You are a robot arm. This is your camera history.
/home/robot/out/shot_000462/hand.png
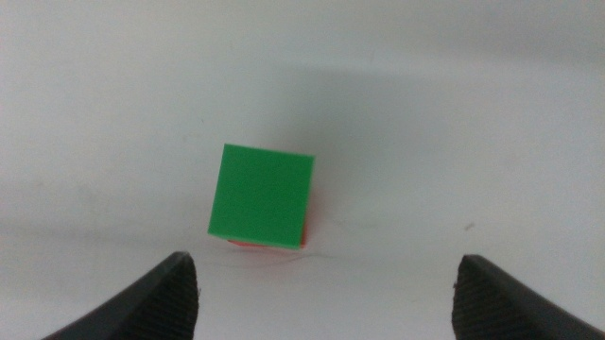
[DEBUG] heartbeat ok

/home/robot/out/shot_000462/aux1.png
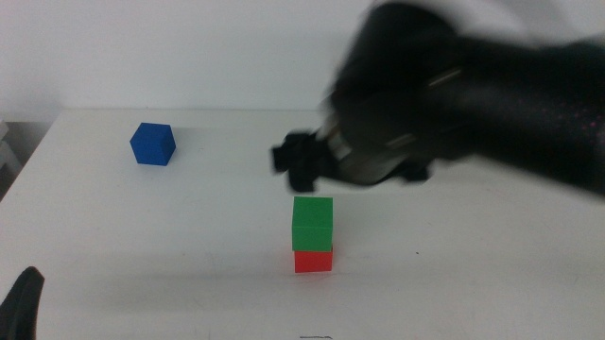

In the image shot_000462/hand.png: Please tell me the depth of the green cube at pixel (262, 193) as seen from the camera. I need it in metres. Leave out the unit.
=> 0.240
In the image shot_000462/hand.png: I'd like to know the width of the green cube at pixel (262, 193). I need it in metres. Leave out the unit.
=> 0.053
